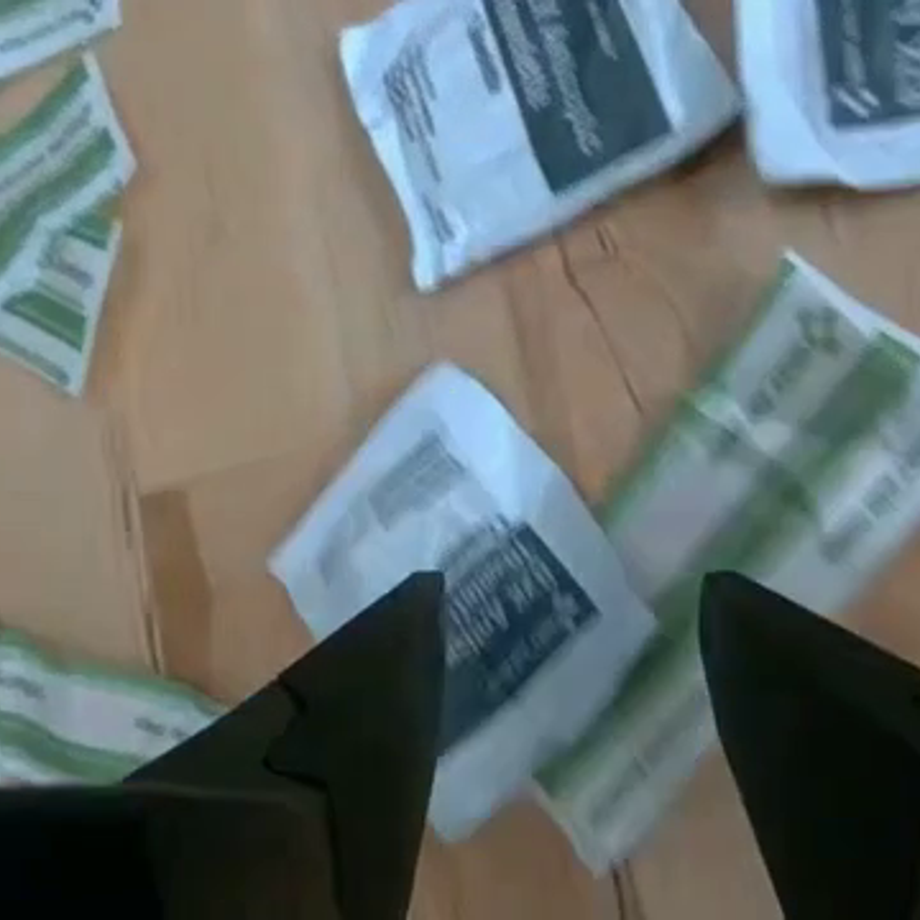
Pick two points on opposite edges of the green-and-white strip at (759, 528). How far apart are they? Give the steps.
Actual span ≈ 8.4 cm
Edge pixels: (551, 814), (903, 331)
Span in pixels = sqrt((903 - 551)^2 + (814 - 331)^2) = 598 px
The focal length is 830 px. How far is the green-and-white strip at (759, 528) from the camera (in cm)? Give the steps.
Distance from the camera = focal length * actual span / span in pixels = 830 * 8.4 / 598 = 11.7 cm
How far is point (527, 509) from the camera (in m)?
0.12
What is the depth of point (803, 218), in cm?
11.3
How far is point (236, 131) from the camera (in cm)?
15.1
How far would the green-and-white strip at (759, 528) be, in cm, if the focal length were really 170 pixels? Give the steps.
Distance from the camera = focal length * actual span / span in pixels = 170 * 8.4 / 598 = 2.4 cm
